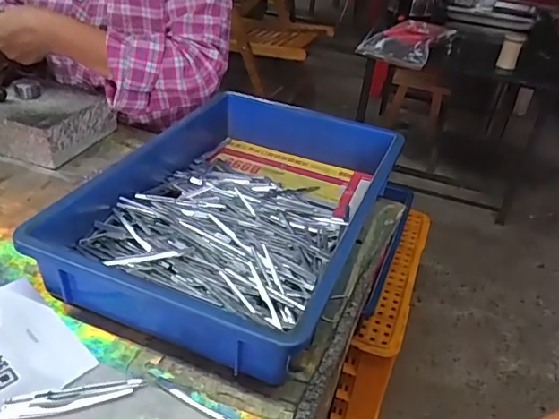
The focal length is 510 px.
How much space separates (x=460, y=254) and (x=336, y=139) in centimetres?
82.6

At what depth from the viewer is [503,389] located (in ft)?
3.583

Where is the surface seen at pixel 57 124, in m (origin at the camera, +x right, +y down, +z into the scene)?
(-0.292, -0.112, 0.681)

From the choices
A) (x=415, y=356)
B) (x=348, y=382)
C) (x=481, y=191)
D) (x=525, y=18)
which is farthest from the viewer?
(x=481, y=191)

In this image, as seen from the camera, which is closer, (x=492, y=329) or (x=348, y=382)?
(x=348, y=382)

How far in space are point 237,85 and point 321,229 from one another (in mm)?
1500

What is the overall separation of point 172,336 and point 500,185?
1.438 meters

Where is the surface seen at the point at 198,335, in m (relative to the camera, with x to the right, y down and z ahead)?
(-0.069, 0.107, 0.437)

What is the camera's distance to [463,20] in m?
1.494

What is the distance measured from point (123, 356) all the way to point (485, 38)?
1.376 meters

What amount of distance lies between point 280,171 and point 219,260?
0.246m

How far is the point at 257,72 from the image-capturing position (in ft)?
6.279

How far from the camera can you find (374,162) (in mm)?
790

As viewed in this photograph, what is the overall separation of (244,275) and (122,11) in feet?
1.582

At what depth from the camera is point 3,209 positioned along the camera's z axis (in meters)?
0.605

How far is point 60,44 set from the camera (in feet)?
2.273

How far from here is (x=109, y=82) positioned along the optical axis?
744 millimetres

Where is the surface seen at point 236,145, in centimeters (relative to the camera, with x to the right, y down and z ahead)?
(-6.6, -9.7, 78.2)

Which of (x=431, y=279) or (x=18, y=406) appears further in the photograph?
(x=431, y=279)

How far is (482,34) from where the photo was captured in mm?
1464

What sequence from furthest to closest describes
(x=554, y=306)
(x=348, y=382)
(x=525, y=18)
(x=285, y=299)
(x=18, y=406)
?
(x=525, y=18) > (x=554, y=306) > (x=348, y=382) > (x=285, y=299) > (x=18, y=406)

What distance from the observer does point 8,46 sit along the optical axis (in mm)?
681

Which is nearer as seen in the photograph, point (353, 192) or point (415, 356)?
point (353, 192)
